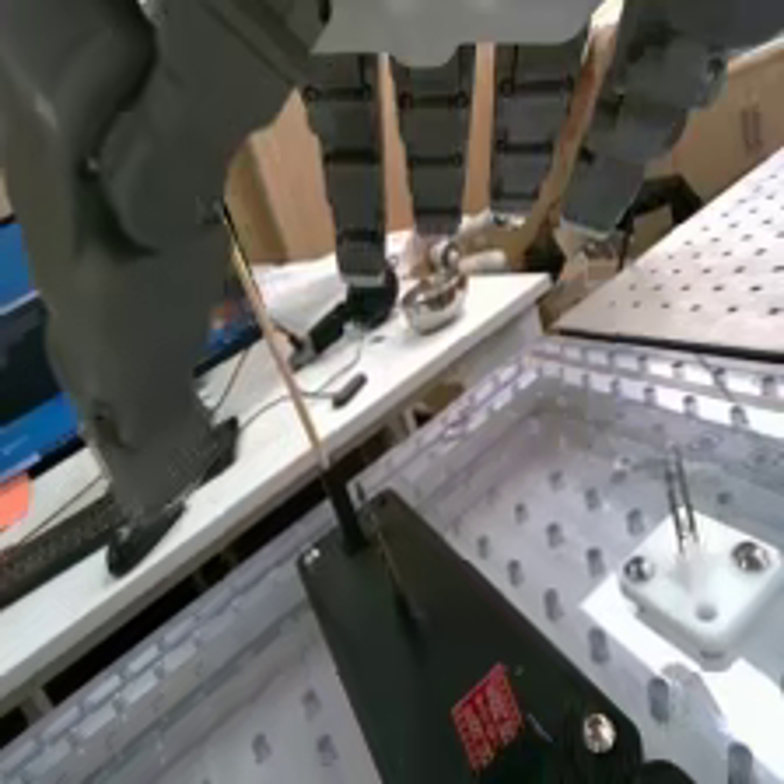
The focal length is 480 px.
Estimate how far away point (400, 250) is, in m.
1.089
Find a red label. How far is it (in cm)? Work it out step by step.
Pixel: (488, 719)
Endpoints: (466, 695), (510, 740)
Size in pixels = sqrt((510 - 466)^2 + (740 - 695)^2) = 63 px
Real size: about 1.8 cm
Depth = focal length * real size / size in pixels = 480 * 1.8 / 63 = 13.7 cm
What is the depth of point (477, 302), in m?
0.787
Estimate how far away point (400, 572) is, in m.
0.236
